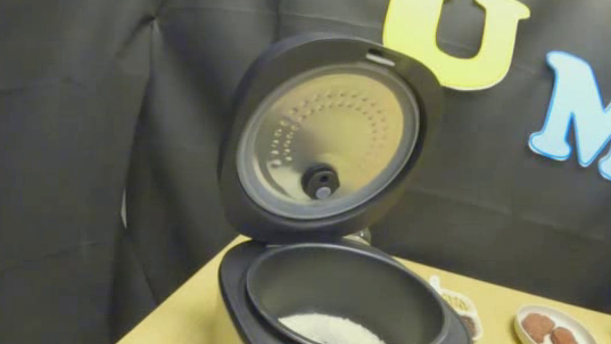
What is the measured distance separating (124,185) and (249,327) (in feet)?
2.447

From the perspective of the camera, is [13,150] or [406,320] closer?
[406,320]

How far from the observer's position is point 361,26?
79.7cm

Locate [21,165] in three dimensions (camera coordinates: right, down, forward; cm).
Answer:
(-57.1, -5.1, 57.2)

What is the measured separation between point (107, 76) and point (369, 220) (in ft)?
2.316

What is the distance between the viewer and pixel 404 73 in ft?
1.163

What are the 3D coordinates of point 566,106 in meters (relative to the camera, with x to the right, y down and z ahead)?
(0.630, -0.222, 0.720)

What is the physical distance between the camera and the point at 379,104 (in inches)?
15.42

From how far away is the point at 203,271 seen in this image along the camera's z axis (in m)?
0.650

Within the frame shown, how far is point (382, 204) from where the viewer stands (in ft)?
1.581

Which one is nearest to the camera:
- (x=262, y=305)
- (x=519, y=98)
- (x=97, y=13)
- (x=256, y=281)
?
(x=262, y=305)

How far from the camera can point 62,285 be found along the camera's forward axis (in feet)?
2.255

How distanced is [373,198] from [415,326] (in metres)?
0.196

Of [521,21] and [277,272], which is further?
[521,21]

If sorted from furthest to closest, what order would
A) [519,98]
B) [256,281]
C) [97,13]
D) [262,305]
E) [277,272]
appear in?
[519,98] → [97,13] → [277,272] → [256,281] → [262,305]

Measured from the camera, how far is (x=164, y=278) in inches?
40.20

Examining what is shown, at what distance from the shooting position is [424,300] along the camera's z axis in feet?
1.260

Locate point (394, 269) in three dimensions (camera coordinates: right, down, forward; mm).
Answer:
(114, 138, 437)

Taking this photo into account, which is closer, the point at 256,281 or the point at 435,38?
the point at 256,281

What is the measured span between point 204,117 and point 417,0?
2.023ft

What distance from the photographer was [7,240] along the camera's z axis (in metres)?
0.546

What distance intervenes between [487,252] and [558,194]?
0.849ft

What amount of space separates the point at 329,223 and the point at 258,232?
0.095 meters
